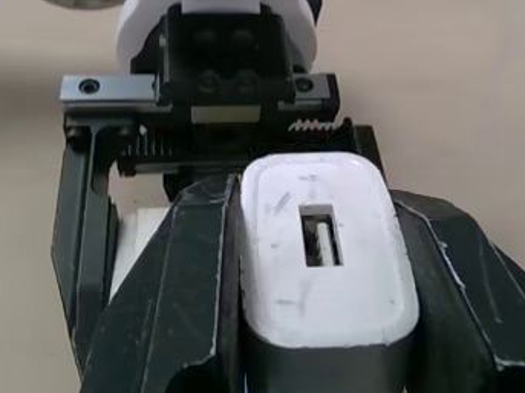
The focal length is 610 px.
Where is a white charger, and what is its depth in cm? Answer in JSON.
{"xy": [308, 254], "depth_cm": 8.2}
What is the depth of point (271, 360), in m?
0.072
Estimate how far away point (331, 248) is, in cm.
8.2
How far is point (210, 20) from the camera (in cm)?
17.4
